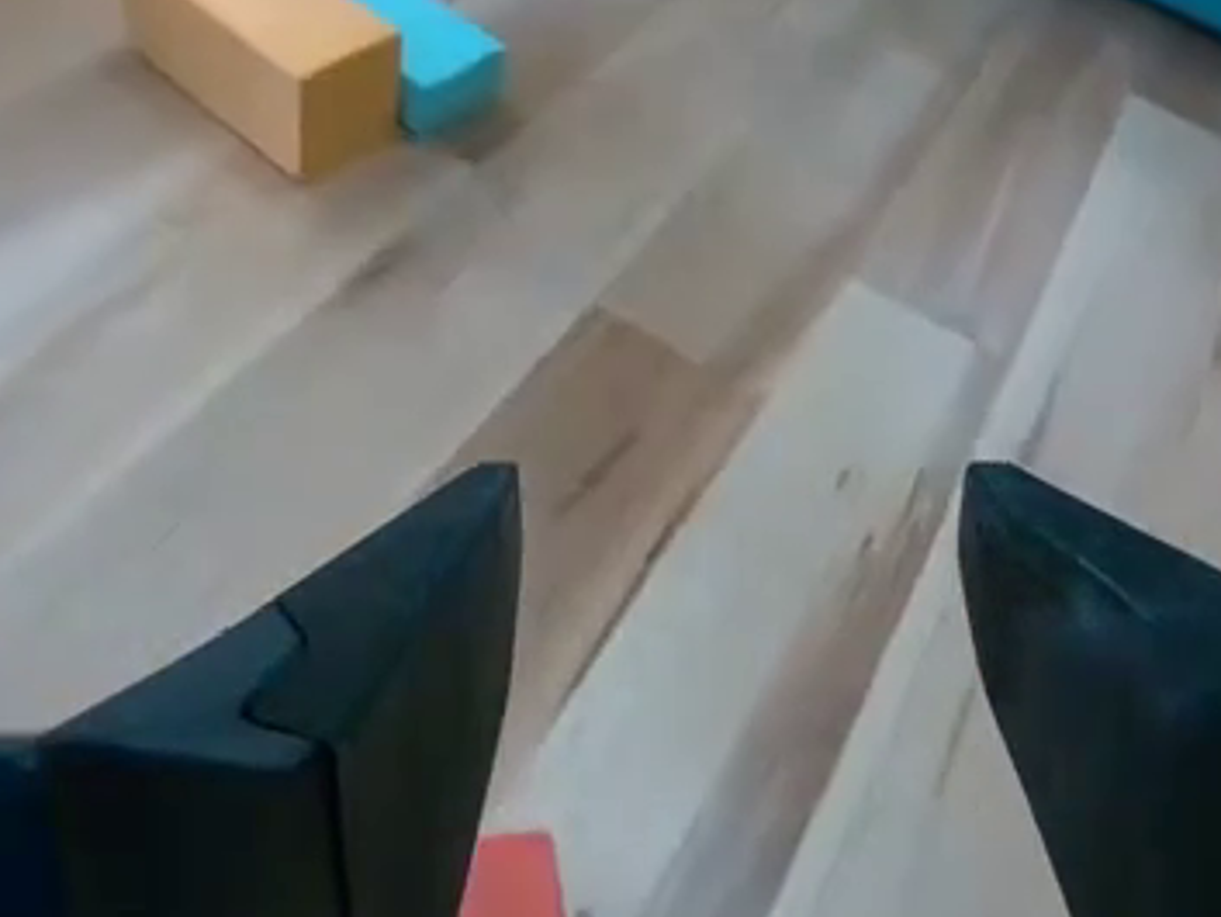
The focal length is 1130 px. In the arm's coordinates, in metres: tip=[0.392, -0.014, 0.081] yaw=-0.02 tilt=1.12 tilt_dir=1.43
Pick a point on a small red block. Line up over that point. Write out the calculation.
Small red block: at (517, 884)
Where the gripper would land: (585, 841)
Gap right in the image ≈ -0.011 m
Gap up in the image ≈ -0.010 m
Image right, in the arm's axes = (cos(yaw), sin(yaw)) = (cos(-0.02), sin(-0.02)) = (1.000, -0.020)
Image up, in the arm's axes = (-sin(yaw), cos(yaw)) = (0.020, 1.000)
Move = gap right × image right + gap up × image up = -0.011 × (1.000, -0.020) + (-0.010) × (0.020, 1.000) = (-0.011, -0.010) m
Target = tip + move = (0.392, -0.014) + (-0.011, -0.010) = (0.381, -0.024) m
Distance to move = √((-0.011)² + (-0.010)²) = 0.015 m
Lined up already (within 0.02 m)? 0.015 < 0.02, so yes
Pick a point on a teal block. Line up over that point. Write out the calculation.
Teal block: at (416, 29)
Where the gripper would land: (585, 841)
Gap right in the image ≈ -0.052 m
Gap up in the image ≈ 0.178 m
Image right, in the arm's axes = (cos(yaw), sin(yaw)) = (cos(-0.02), sin(-0.02)) = (1.000, -0.020)
Image up, in the arm's axes = (-sin(yaw), cos(yaw)) = (0.020, 1.000)
Move = gap right × image right + gap up × image up = -0.052 × (1.000, -0.020) + 0.178 × (0.020, 1.000) = (-0.048, 0.179) m
Target = tip + move = (0.392, -0.014) + (-0.048, 0.179) = (0.344, 0.165) m
Distance to move = √((-0.048)² + 0.179²) = 0.185 m
Lined up already (within 0.02 m)? 0.185 ≥ 0.02, so no
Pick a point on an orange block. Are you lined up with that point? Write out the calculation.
Orange block: at (257, 39)
Where the gripper would land: (585, 841)
Gap right in the image ≈ -0.082 m
Gap up in the image ≈ 0.145 m
Image right, in the arm's axes = (cos(yaw), sin(yaw)) = (cos(-0.02), sin(-0.02)) = (1.000, -0.020)
Image up, in the arm's axes = (-sin(yaw), cos(yaw)) = (0.020, 1.000)
Move = gap right × image right + gap up × image up = -0.082 × (1.000, -0.020) + 0.145 × (0.020, 1.000) = (-0.079, 0.147) m
Target = tip + move = (0.392, -0.014) + (-0.079, 0.147) = (0.313, 0.133) m
Distance to move = √((-0.079)² + 0.147²) = 0.167 m
Lined up (within 0.02 m)? 0.167 ≥ 0.02, so no
